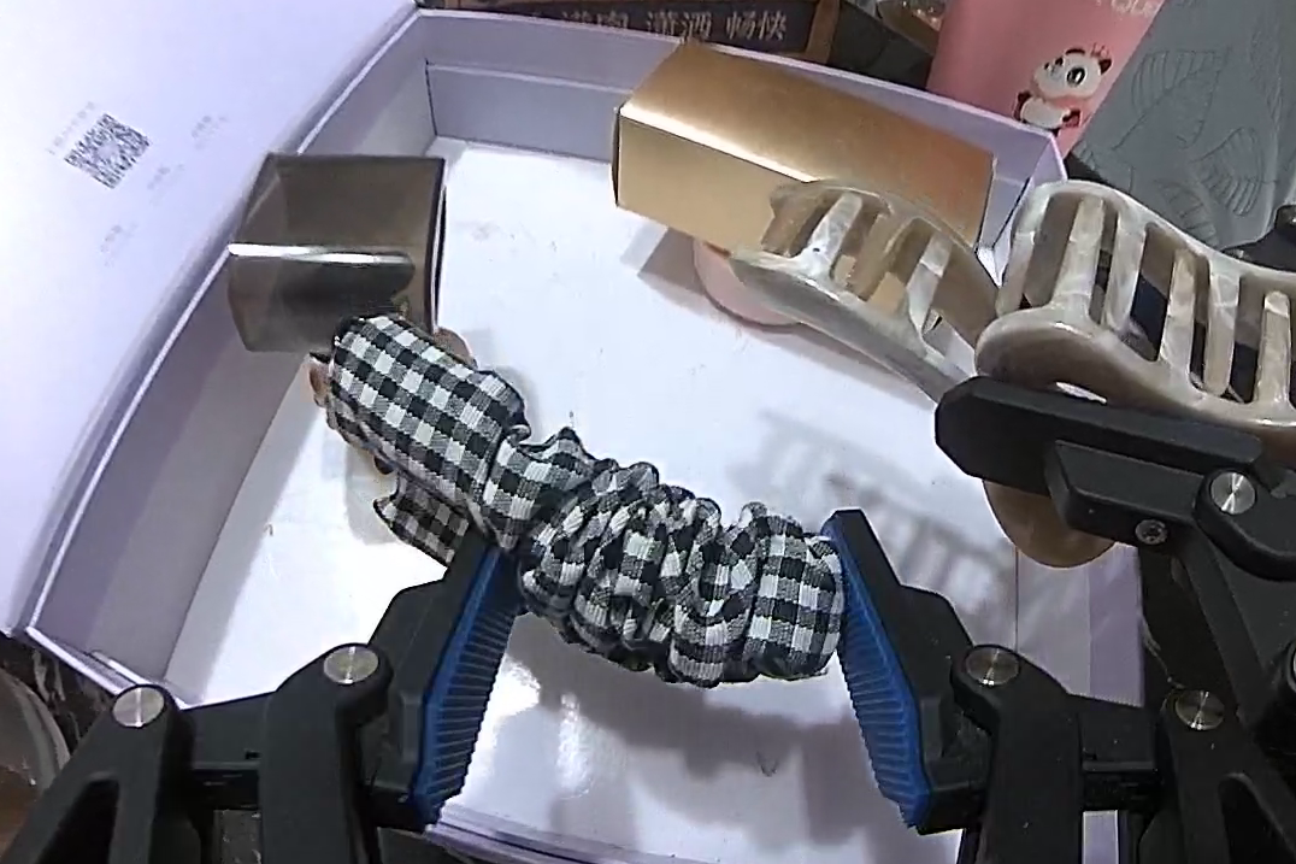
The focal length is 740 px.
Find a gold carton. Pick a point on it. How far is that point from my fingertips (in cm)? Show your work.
Where the fingertips would meet: at (661, 524), depth ≈ 13.1 cm
Gold carton: at (723, 127), depth ≈ 18.9 cm
Forward = object depth - fingertip depth = 18.9 - 13.1 = 5.8 cm
Right of the fingertips ≈ 1.6 cm
Down from the fingertips ≈ -8.8 cm
Distance = √(forward² + right² + down²) = √(5.8² + 1.6² + (-8.8)²) = 10.7 cm
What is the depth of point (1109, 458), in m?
0.091
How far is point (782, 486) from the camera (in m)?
0.196
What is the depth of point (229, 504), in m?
0.173
